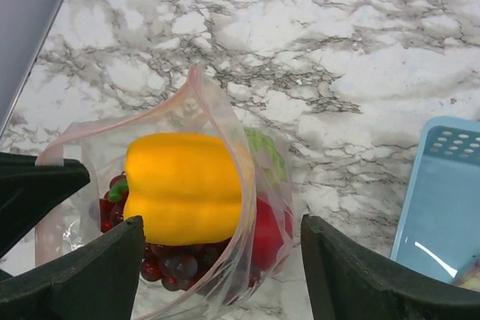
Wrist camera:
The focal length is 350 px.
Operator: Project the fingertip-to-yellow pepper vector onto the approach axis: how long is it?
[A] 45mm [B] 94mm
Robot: A
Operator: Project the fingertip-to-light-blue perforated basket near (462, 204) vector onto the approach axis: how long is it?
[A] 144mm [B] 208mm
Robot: A
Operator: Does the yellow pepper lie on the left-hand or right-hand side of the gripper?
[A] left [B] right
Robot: A
